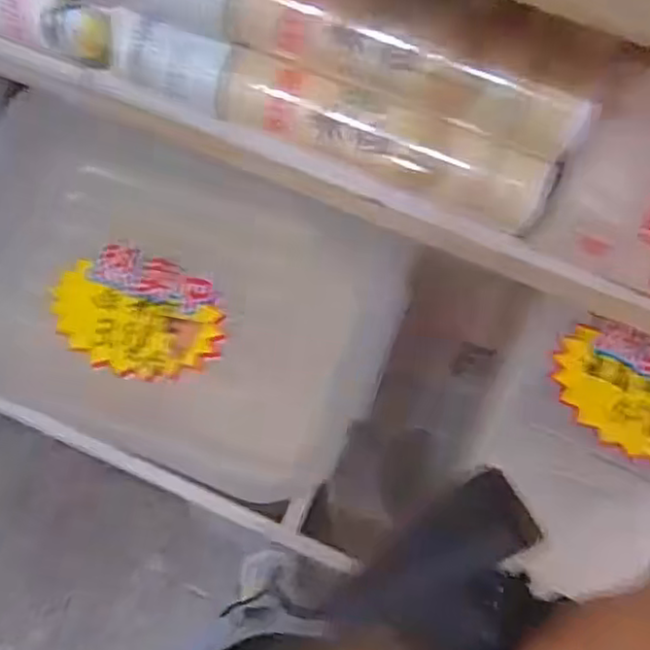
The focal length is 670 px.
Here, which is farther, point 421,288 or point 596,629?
point 421,288

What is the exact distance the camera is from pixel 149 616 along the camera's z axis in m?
1.411

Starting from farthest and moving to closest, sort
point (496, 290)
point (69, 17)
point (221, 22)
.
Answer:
point (496, 290) > point (69, 17) > point (221, 22)

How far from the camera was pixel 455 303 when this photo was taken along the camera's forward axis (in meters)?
0.830

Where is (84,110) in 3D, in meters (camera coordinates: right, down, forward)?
(-0.231, -0.205, 0.628)

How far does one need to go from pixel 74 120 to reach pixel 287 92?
0.256 metres

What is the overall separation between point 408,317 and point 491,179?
383 mm

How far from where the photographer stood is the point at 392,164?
0.490 m

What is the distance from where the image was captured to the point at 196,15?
18.54 inches

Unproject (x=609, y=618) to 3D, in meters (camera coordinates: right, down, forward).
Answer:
(0.082, 0.084, 0.195)

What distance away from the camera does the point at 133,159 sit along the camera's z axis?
703 mm

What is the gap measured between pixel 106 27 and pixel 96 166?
6.92 inches

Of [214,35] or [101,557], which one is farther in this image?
[101,557]

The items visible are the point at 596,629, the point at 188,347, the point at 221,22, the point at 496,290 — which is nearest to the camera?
the point at 596,629

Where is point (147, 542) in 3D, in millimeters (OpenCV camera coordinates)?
(-386, 472, 1432)

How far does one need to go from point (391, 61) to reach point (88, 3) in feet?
0.805

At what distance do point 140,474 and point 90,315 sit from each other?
7.30 inches

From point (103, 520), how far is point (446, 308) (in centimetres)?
93.2

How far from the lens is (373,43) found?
1.430 feet

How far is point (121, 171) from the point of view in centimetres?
70.5

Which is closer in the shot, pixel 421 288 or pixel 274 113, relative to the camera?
pixel 274 113

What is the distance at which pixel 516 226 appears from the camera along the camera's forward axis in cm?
49.0

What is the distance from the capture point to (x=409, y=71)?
44.2 centimetres
